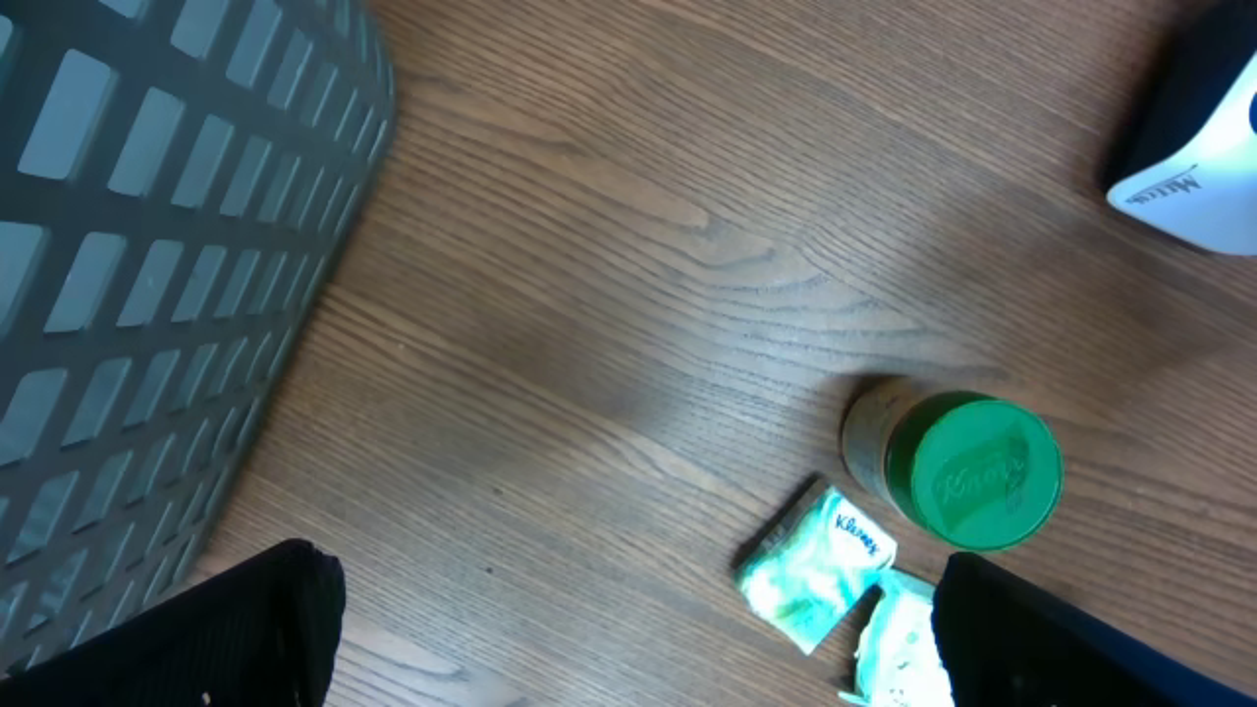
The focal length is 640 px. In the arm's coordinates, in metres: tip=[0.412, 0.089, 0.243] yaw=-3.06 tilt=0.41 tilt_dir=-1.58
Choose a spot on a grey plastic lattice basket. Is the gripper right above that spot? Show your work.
Grey plastic lattice basket: at (199, 108)
Spot straight below the gripper: (609, 395)
Gap right in the picture ~ -0.108 m
Gap up in the picture ~ 0.092 m
Picture right, in the arm's axes = (cos(yaw), sin(yaw)) = (cos(-3.06), sin(-3.06)) = (-0.997, -0.082)
Picture up, in the arm's axes = (-sin(yaw), cos(yaw)) = (0.082, -0.997)
Move = gap right * picture right + gap up * picture up = -0.108 * (-0.997, -0.082) + 0.092 * (0.082, -0.997) = (0.115, -0.083) m
Target = tip + move = (0.412, 0.089) + (0.115, -0.083) = (0.527, 0.006) m
Distance to move = sqrt(0.115**2 + (-0.083)**2) = 0.142 m
Lined up (within 0.02 m)? 0.142 >= 0.02, so no
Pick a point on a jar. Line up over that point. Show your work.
Jar: at (949, 450)
Spot straight below the gripper: (609, 395)
Gap right in the picture ~ 0.140 m
Gap up in the picture ~ -0.012 m
Picture right, in the arm's axes = (cos(yaw), sin(yaw)) = (cos(-3.06), sin(-3.06)) = (-0.997, -0.082)
Picture up, in the arm's axes = (-sin(yaw), cos(yaw)) = (0.082, -0.997)
Move = gap right * picture right + gap up * picture up = 0.140 * (-0.997, -0.082) + (-0.012) * (0.082, -0.997) = (-0.141, 0.000) m
Target = tip + move = (0.412, 0.089) + (-0.141, 0.000) = (0.271, 0.089) m
Distance to move = sqrt((-0.141)**2 + 0.000**2) = 0.141 m
Already lined up (within 0.02 m)? 0.141 >= 0.02, so no
